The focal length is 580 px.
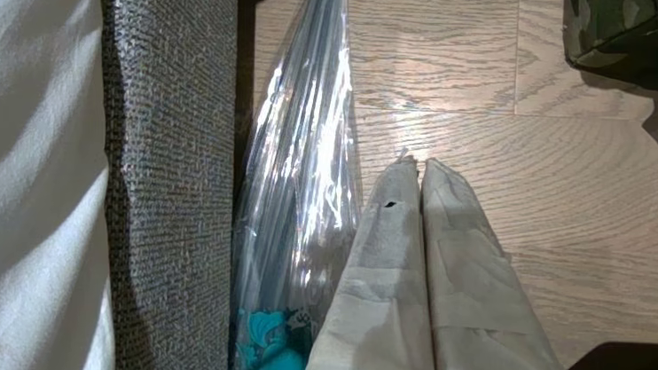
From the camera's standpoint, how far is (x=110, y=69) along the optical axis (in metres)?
0.275

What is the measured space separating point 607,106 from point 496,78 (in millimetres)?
113

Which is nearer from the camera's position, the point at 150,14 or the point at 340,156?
the point at 150,14

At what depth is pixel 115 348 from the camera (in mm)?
269

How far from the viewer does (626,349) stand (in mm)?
559

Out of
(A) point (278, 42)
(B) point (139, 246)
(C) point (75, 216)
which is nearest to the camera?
(C) point (75, 216)

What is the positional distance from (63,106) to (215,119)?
0.187 meters

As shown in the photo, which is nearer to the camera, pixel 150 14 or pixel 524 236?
pixel 150 14

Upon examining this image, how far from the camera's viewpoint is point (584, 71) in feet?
1.843

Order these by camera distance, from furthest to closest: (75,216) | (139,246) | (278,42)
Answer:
(278,42) → (139,246) → (75,216)

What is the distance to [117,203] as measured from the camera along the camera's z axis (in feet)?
0.919

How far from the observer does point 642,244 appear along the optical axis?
0.555 m

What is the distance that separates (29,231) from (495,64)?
47.3cm

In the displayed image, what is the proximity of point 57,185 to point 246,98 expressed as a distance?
37.5cm

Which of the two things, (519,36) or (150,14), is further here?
(519,36)

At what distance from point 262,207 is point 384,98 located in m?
0.165

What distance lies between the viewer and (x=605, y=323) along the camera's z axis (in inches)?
21.97

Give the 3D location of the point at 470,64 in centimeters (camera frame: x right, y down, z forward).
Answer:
(14.1, -12.0, 57.3)

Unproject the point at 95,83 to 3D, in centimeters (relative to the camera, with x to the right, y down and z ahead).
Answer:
(-10.1, -4.4, 25.8)

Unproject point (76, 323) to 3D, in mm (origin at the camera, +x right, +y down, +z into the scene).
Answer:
(-100, 55, 232)

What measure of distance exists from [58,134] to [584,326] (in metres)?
0.517

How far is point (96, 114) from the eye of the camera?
25.8 cm

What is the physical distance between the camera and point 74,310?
0.756 ft
